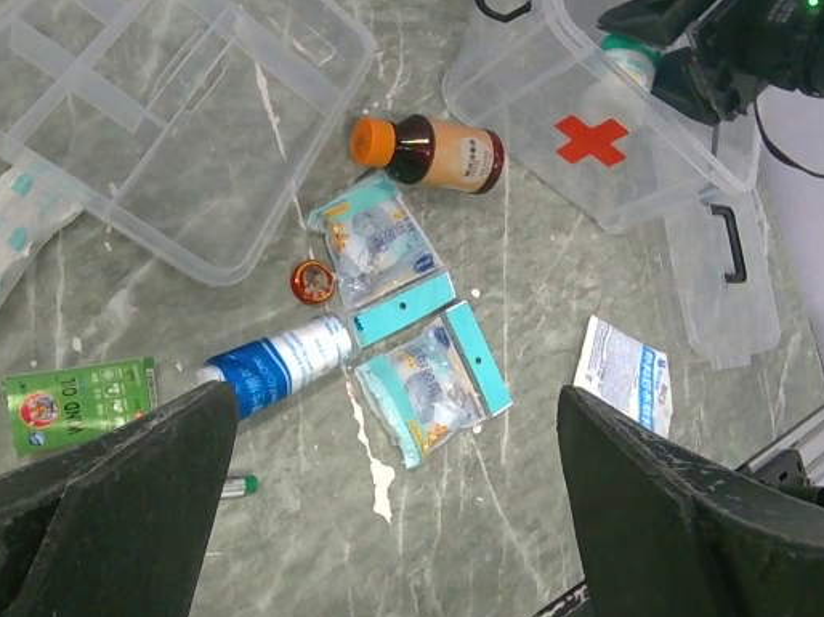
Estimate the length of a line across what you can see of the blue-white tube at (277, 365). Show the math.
Physical size ≈ 3.2 cm
Edges: (264, 338), (291, 393)
Apparent size = √((291 - 264)² + (393 - 338)²) = 61 px
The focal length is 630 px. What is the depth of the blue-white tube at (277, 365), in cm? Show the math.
Depth = focal length · physical size / apparent size = 630 · 3.2 / 61 = 33.0 cm
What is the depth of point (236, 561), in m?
0.324
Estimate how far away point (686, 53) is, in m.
0.403
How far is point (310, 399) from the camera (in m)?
0.363
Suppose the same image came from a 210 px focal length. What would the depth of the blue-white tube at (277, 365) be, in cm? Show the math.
Depth = focal length · physical size / apparent size = 210 · 3.2 / 61 = 11.0 cm
